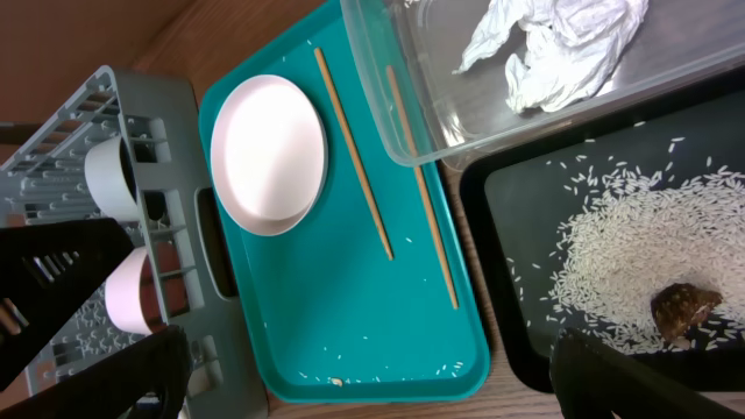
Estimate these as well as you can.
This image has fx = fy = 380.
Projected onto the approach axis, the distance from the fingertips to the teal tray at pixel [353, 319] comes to 256 millimetres.
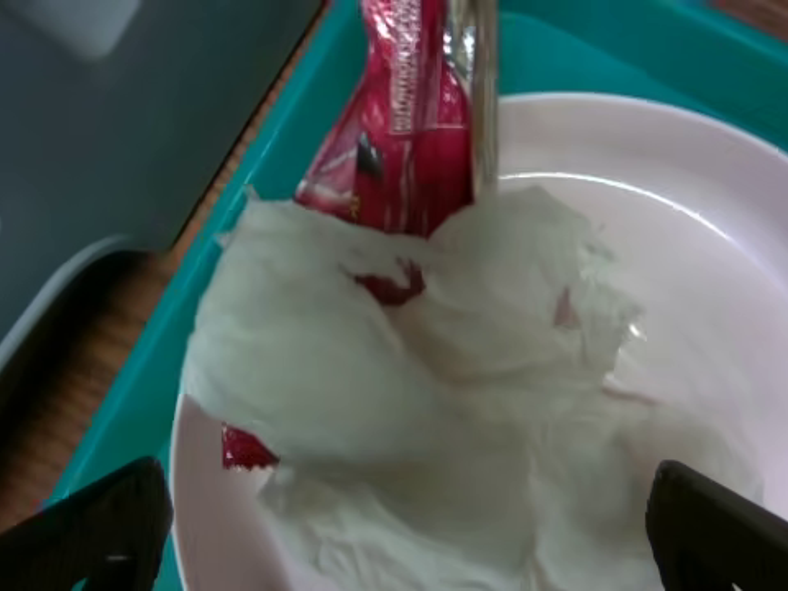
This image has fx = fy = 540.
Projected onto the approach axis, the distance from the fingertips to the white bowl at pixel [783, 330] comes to 43 millimetres.
